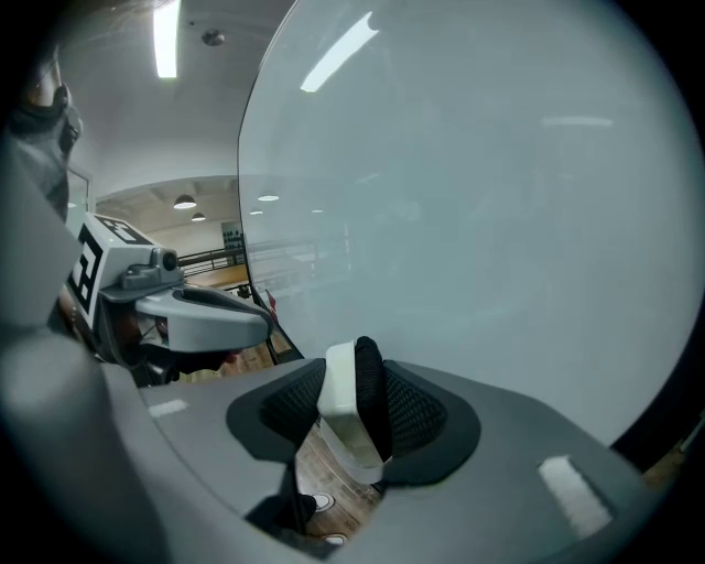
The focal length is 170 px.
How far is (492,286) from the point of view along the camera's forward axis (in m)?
0.067

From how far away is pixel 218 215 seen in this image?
3.454 metres

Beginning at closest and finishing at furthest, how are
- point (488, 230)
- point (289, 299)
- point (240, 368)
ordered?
point (488, 230) → point (289, 299) → point (240, 368)

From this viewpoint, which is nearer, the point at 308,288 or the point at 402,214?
the point at 402,214

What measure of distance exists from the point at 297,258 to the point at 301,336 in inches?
6.48

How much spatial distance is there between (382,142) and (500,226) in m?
0.091

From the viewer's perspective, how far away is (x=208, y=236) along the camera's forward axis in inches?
141.23

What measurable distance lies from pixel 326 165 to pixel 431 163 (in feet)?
0.354

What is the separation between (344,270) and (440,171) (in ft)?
0.363

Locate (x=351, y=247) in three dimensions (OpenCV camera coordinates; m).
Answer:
(-0.003, -0.030, 0.140)

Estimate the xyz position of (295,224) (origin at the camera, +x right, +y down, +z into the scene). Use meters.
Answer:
(-0.085, -0.083, 0.222)

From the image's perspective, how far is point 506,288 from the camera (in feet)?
0.203

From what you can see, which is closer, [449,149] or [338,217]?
[449,149]

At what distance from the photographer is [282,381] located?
0.066m

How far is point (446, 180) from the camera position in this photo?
0.072 meters

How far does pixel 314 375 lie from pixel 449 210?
0.373 ft

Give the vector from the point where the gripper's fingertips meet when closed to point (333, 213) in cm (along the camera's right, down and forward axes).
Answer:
(-1.4, -11.9, 4.4)

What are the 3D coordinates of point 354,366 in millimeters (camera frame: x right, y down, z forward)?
(-1, 51, 95)

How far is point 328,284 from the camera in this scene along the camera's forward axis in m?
0.185

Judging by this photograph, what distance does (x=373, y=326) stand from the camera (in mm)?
141

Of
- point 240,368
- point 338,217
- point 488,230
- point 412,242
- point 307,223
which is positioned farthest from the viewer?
point 240,368

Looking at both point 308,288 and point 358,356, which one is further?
point 308,288

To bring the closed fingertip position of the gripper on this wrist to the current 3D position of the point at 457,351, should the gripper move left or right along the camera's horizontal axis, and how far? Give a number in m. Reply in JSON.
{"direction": "right", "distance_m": 0.067}

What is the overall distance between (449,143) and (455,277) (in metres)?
0.071

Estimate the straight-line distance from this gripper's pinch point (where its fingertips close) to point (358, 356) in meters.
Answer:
0.013

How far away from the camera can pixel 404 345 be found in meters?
0.118

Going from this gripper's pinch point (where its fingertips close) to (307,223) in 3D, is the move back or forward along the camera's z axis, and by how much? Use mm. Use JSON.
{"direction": "forward", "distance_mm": 87}
